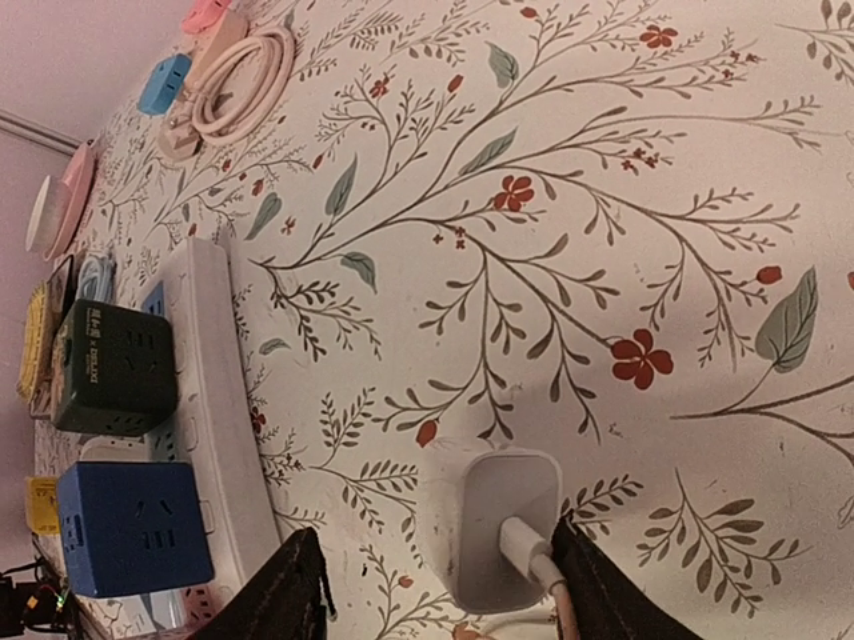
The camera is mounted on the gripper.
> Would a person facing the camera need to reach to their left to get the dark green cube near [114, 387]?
no
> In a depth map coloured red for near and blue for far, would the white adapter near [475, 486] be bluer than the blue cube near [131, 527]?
no
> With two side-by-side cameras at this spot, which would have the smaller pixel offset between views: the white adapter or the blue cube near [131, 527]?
the blue cube
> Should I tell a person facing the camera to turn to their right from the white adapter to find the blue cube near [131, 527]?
yes
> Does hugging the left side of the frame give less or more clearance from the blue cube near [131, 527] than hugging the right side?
less
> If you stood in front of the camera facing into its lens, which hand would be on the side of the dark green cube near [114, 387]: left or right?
right
